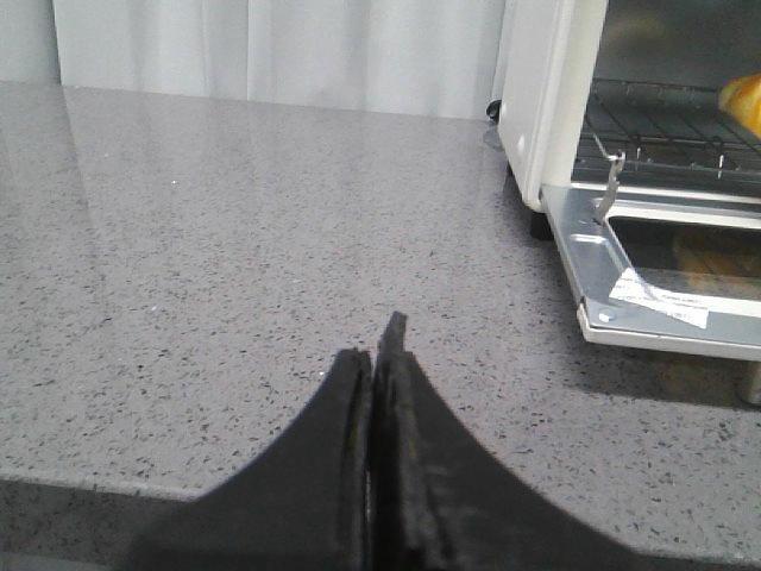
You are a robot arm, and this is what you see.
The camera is 0.155 m above the countertop.
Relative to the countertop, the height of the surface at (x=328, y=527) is 0.105 m.
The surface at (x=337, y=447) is 0.098 m above the countertop.
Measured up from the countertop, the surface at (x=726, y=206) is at 0.040 m.
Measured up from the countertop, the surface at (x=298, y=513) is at 0.104 m.
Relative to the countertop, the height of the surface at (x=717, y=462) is 0.000 m.
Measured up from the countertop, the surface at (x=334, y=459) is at 0.099 m.
